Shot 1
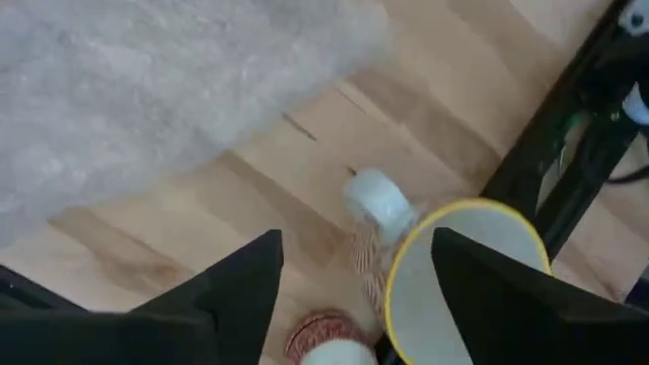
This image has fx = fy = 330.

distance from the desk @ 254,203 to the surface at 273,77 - 9.1 cm
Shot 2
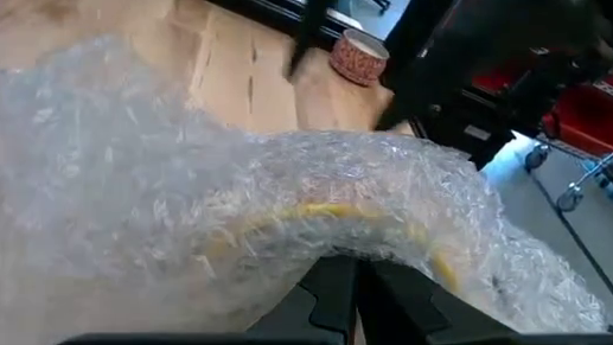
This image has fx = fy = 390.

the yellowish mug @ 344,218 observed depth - 9.3 cm
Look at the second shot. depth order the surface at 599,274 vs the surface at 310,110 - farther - The surface at 599,274
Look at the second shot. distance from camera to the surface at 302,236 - 9.7 cm
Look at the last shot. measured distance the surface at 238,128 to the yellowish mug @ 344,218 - 19.3 cm
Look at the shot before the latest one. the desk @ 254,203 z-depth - 23.7 cm
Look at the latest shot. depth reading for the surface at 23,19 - 26.0 cm
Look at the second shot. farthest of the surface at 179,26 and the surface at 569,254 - The surface at 569,254
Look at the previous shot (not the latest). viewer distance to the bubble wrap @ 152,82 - 22.2 cm
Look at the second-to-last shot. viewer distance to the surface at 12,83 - 21.0 cm
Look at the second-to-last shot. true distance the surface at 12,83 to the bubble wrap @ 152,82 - 8.5 cm
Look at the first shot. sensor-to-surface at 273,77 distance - 23.3 cm
